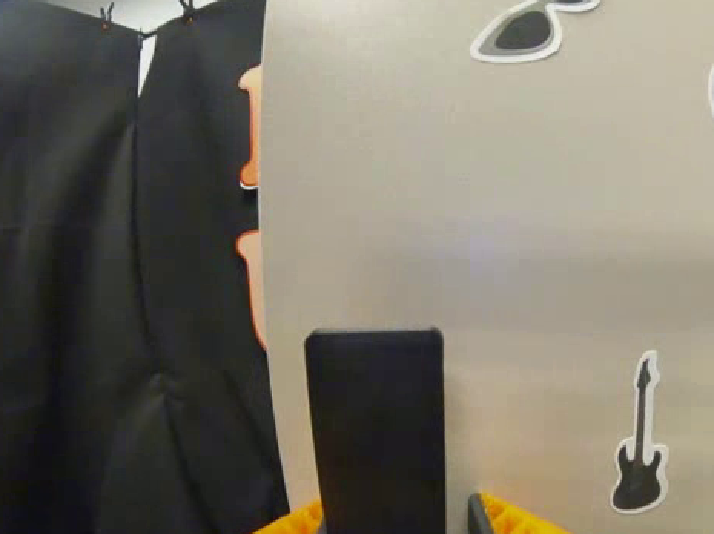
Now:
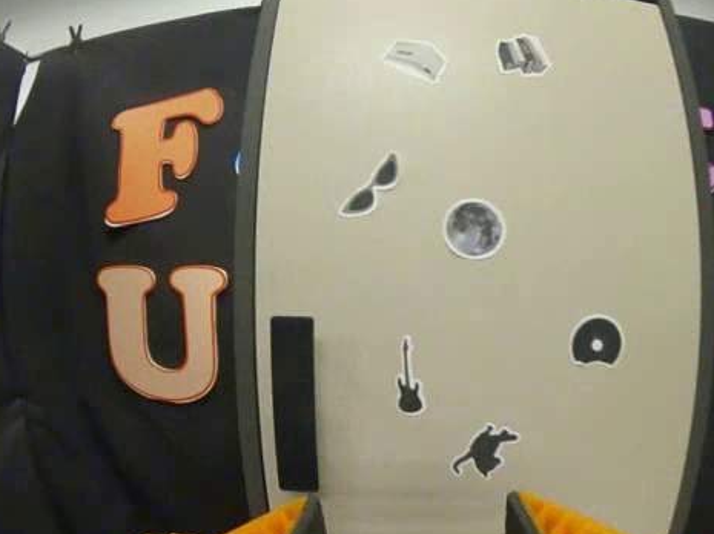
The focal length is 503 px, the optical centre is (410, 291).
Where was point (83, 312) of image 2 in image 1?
[224, 280]
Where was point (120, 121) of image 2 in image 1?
[246, 82]
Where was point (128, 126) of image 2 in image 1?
[258, 80]
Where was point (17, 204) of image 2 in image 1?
[148, 175]
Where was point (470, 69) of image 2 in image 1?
out of view
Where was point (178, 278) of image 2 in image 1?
hidden
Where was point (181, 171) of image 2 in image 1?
hidden
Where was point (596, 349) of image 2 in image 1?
out of view
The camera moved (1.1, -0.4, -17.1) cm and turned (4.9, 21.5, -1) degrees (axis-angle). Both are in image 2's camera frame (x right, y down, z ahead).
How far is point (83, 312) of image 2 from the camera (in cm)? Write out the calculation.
In image 1: (224, 280)
Lens distortion: too large to triangulate
Depth by eye ~ 92.3 cm
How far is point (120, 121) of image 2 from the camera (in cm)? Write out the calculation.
In image 1: (246, 82)
Lens distortion: too large to triangulate
Depth by eye ~ 93.6 cm
